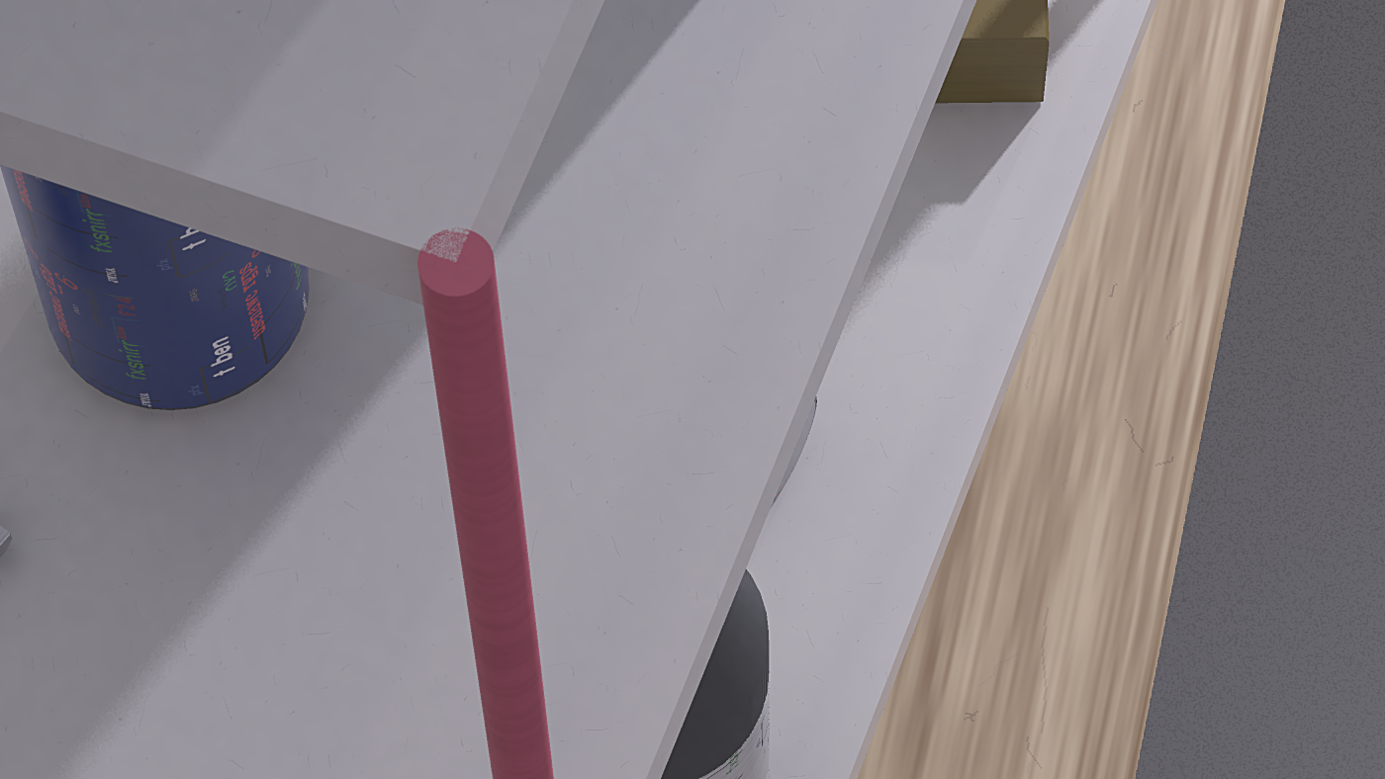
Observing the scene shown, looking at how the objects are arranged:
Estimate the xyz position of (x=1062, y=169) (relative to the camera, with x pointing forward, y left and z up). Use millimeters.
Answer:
(1327, -102, 61)

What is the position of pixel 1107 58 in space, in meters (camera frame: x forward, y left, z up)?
(1.342, -0.116, 0.092)

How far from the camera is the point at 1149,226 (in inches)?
52.63

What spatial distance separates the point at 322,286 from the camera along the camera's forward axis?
3.191 feet

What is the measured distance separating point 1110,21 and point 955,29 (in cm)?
35.2

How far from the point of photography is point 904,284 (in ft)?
4.304

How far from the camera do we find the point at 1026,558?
1.294 m

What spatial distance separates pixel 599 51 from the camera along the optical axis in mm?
995

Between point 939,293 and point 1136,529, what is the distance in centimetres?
8.4

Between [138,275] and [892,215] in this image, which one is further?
[892,215]

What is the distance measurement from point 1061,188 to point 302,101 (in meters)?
0.698

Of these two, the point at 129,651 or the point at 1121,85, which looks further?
the point at 1121,85

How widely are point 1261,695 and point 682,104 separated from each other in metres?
1.289

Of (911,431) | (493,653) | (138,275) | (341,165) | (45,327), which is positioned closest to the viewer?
(341,165)

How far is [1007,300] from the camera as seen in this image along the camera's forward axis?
1309mm

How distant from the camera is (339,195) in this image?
0.636 meters

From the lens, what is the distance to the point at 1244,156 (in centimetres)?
134.6

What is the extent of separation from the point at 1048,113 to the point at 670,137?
0.364m

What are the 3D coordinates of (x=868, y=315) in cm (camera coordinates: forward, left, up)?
(130.8, -4.8, 2.0)

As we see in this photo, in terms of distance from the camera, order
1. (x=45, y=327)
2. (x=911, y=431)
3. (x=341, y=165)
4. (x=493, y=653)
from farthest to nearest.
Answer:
(x=911, y=431), (x=45, y=327), (x=493, y=653), (x=341, y=165)

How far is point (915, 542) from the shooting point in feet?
4.193

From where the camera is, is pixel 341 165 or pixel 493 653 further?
pixel 493 653

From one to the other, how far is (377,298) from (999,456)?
1.208 ft
